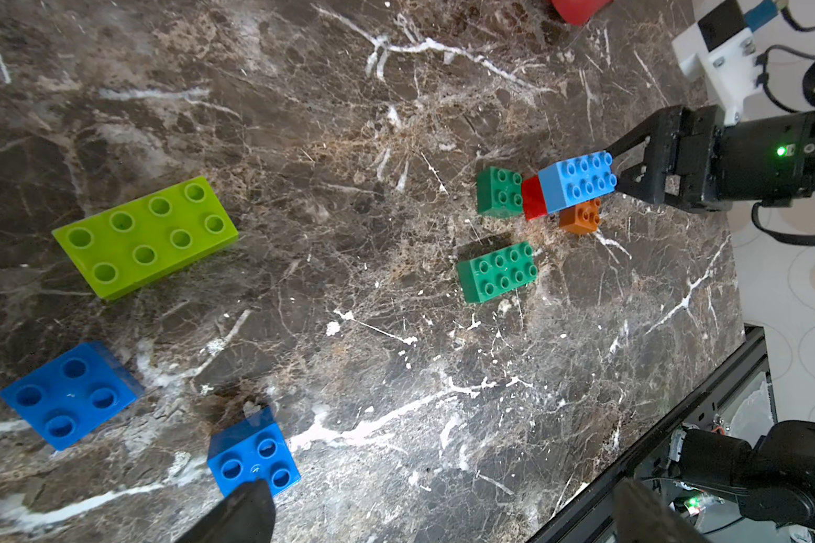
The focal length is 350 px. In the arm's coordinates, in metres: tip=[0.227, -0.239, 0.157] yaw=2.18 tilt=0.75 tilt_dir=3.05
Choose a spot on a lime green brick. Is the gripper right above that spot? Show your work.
Lime green brick: at (135, 242)
Where the gripper would land: (316, 402)
Gap right in the picture ≈ -0.089 m
Gap up in the picture ≈ 0.080 m
Picture right, in the arm's axes = (cos(yaw), sin(yaw)) = (cos(2.18), sin(2.18)) = (-0.572, 0.820)
Picture up, in the arm's axes = (-sin(yaw), cos(yaw)) = (-0.820, -0.572)
Move = gap right × picture right + gap up × picture up = -0.089 × (-0.572, 0.820) + 0.080 × (-0.820, -0.572) = (-0.015, -0.119) m
Goal = tip + move = (0.227, -0.239) + (-0.015, -0.119) = (0.212, -0.358) m
Length of the move = √((-0.015)² + (-0.119)²) = 0.120 m
Lined up (within 0.02 m)? 0.120 ≥ 0.02, so no
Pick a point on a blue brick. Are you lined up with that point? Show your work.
Blue brick: at (75, 393)
Where the gripper would land: (316, 402)
Gap right in the picture ≈ -0.105 m
Gap up in the picture ≈ 0.017 m
Picture right, in the arm's axes = (cos(yaw), sin(yaw)) = (cos(2.18), sin(2.18)) = (-0.572, 0.820)
Picture up, in the arm's axes = (-sin(yaw), cos(yaw)) = (-0.820, -0.572)
Move = gap right × picture right + gap up × picture up = -0.105 × (-0.572, 0.820) + 0.017 × (-0.820, -0.572) = (0.046, -0.096) m
Goal = tip + move = (0.227, -0.239) + (0.046, -0.096) = (0.273, -0.335) m
Length of the move = √(0.046² + (-0.096)²) = 0.106 m
Lined up (within 0.02 m)? 0.106 ≥ 0.02, so no
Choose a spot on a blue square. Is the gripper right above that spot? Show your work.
Blue square: at (578, 179)
Where the gripper would land: (316, 402)
Gap right in the picture ≈ 0.177 m
Gap up in the picture ≈ 0.151 m
Picture right, in the arm's axes = (cos(yaw), sin(yaw)) = (cos(2.18), sin(2.18)) = (-0.572, 0.820)
Picture up, in the arm's axes = (-sin(yaw), cos(yaw)) = (-0.820, -0.572)
Move = gap right × picture right + gap up × picture up = 0.177 × (-0.572, 0.820) + 0.151 × (-0.820, -0.572) = (-0.225, 0.059) m
Goal = tip + move = (0.227, -0.239) + (-0.225, 0.059) = (0.002, -0.180) m
Length of the move = √((-0.225)² + 0.059²) = 0.233 m
Lined up (within 0.02 m)? 0.233 ≥ 0.02, so no
